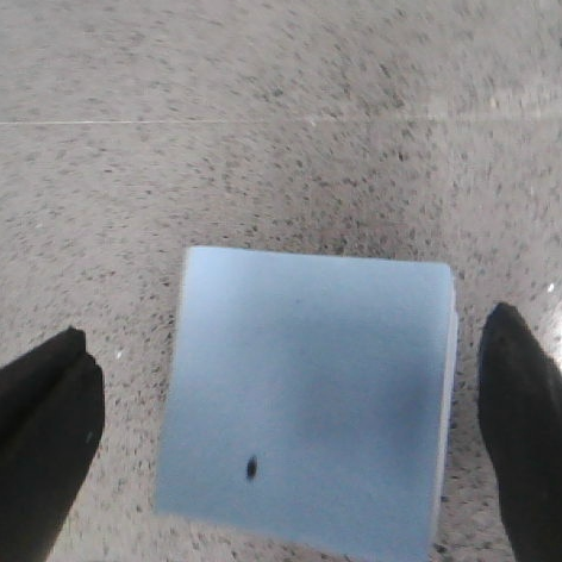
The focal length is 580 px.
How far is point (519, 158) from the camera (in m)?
0.23
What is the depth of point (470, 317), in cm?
22.5
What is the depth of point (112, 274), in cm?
27.0
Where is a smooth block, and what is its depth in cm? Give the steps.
Location: (306, 428)
Endpoints: (171, 385), (446, 416)
Size in the image = sqrt((446 - 171)^2 + (416 - 385)^2) = 277 px
Physical size ≈ 5.7 cm
Depth = focal length * physical size / size in the image = 580 * 5.7 / 277 = 11.9 cm
